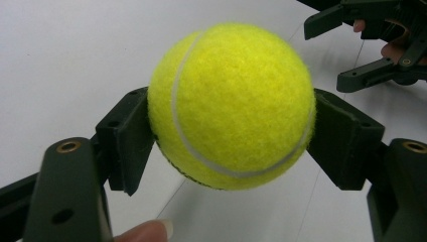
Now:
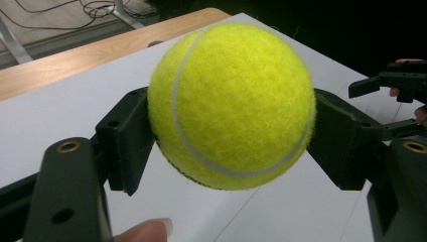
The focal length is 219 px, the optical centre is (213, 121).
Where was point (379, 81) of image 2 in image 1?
[341, 12]
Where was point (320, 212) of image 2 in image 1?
[273, 198]
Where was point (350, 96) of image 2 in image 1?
[307, 37]
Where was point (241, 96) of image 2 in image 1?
moved
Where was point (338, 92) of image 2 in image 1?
[293, 34]
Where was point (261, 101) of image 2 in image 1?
moved
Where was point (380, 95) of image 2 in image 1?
[339, 35]
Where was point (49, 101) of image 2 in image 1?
out of view
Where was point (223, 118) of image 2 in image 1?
moved
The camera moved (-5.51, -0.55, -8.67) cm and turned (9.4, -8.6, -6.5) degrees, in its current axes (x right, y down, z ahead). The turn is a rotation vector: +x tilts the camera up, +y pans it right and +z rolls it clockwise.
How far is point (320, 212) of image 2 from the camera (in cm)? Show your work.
In image 1: (273, 198)
Lens distortion: small
With the camera's turn undone = (273, 198) rotated by (-9.4, 8.6, 6.5) degrees = (304, 256)
Parallax in y = 256 - 212 = 44 px
Pixels from centre = 256 - 121 = 135 px
Depth = (focal length * move down - pixels from centre * move ahead) / parallax = (219 * (-0.55) - 135 * (-8.67)) / 44 = (-120.45 - (-1170.45)) / 44 = 1050 / 44 = 23.9 cm
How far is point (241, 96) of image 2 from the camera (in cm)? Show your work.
In image 1: it moved, so can't triangulate
Estimated depth ≈ 7.2 cm
